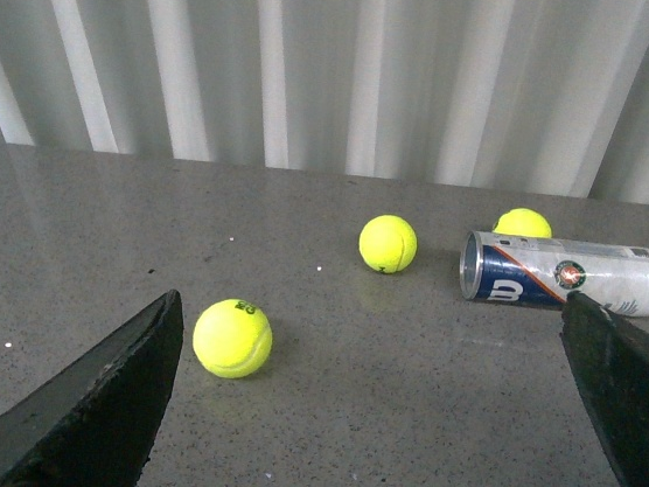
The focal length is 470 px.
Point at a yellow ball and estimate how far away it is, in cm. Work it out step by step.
Location: (231, 338)
Endpoints: (193, 338), (271, 338)
Apparent size = 271 - 193 = 78 px
Physical size ≈ 6.4 cm
Depth = focal length · physical size / apparent size = 470 · 6.4 / 78 = 38.6 cm
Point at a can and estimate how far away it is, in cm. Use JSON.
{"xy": [517, 270], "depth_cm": 47.2}
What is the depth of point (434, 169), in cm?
74.5
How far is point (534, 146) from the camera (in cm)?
72.0
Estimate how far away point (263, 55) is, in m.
0.659
